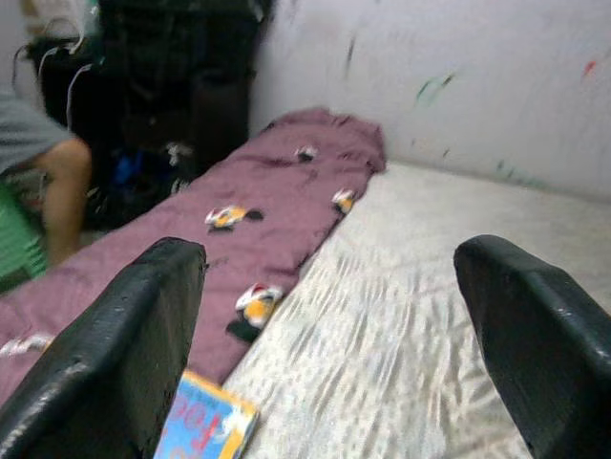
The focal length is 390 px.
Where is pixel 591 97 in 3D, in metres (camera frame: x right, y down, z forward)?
(0.832, -0.375, 1.136)

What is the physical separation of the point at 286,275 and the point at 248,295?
96 mm

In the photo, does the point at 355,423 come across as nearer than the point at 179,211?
Yes

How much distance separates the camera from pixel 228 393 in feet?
1.593

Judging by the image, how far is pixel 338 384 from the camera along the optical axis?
541mm

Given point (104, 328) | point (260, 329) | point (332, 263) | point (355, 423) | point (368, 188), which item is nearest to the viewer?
point (104, 328)

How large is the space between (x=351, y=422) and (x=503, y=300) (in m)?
0.472

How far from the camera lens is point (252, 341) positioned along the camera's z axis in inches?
23.48

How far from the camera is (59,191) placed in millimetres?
1075

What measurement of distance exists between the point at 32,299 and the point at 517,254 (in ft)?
2.389

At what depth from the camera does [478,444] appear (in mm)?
483

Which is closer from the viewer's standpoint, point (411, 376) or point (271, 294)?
point (411, 376)

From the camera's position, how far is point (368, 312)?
26.80 inches

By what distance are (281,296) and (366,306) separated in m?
0.151

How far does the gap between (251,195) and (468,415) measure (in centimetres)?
68.8

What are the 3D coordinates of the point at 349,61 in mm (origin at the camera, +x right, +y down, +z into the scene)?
(151, -558, 1325)

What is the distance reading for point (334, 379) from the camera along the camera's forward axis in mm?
549

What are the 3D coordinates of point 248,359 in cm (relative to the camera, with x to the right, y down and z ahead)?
(-8.2, 19.3, 57.0)

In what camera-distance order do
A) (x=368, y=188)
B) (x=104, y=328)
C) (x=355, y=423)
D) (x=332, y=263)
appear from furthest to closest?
(x=368, y=188), (x=332, y=263), (x=355, y=423), (x=104, y=328)

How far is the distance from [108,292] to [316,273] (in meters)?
0.709

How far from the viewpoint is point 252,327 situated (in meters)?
0.608

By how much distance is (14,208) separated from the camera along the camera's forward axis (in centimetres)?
110.8

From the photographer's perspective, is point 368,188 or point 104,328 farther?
point 368,188
